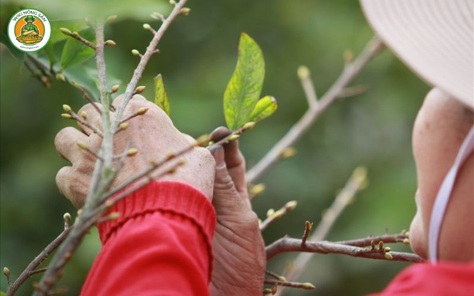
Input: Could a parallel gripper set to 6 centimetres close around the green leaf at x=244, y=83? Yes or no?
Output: yes
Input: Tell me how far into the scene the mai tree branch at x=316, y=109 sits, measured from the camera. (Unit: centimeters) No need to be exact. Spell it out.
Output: one hundred ten centimetres
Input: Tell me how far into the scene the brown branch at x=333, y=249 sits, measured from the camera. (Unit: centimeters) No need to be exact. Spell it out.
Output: eighty-four centimetres
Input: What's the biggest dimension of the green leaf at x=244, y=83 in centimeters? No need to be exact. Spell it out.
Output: seven centimetres
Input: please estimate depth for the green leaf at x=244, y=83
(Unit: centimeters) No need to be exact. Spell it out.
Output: eighty-five centimetres
